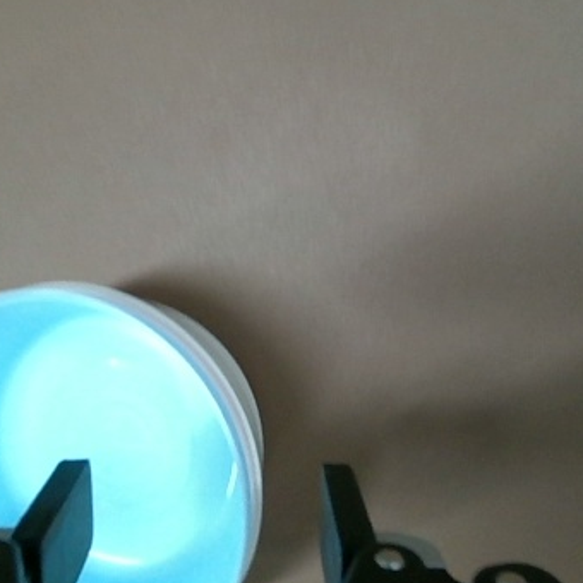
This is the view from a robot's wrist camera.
Q: What's the camera's distance to the blue bowl at (36,376)?
A: 23.5 centimetres
Q: Is the pointing axis of your fingers within 4 centimetres of the blue bowl at (36,376)? (Y/N)
A: N
